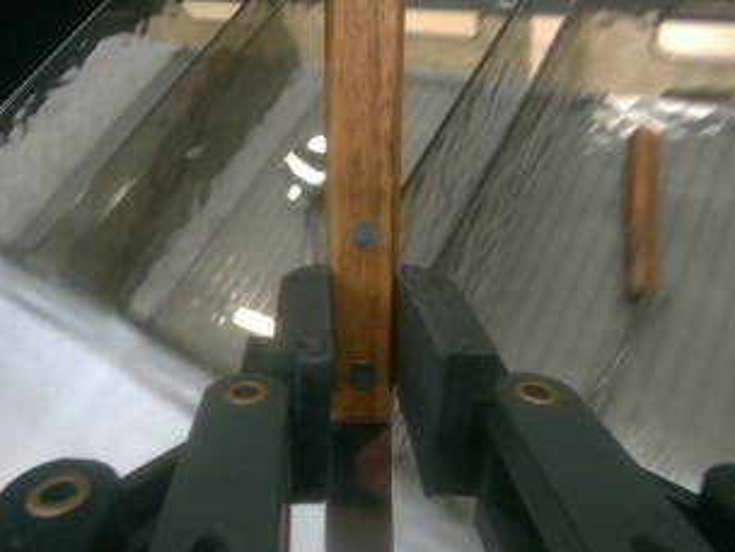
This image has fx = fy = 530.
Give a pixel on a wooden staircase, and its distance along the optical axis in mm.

I don't see any wooden staircase in this image.

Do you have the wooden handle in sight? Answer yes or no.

Yes

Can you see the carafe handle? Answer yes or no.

No

